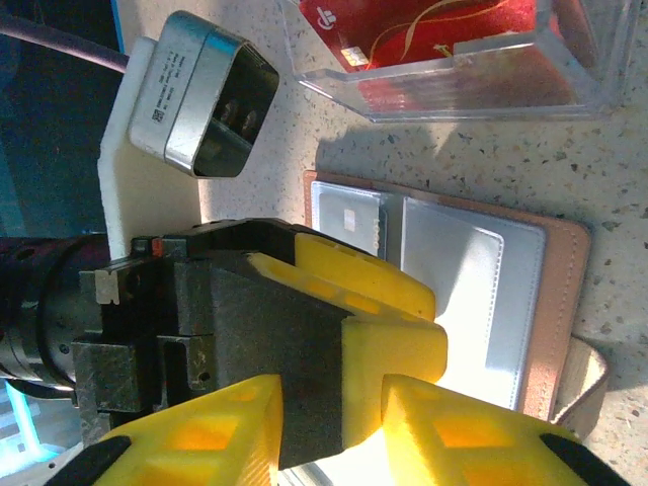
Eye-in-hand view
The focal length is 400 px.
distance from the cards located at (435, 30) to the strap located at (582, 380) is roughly 0.124 meters
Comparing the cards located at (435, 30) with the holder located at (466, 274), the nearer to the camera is the cards.
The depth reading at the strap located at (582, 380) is 0.132 meters.
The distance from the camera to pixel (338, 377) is 0.095 meters.
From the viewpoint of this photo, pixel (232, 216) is 0.360 meters away.
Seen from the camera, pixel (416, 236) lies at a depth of 0.172 meters.
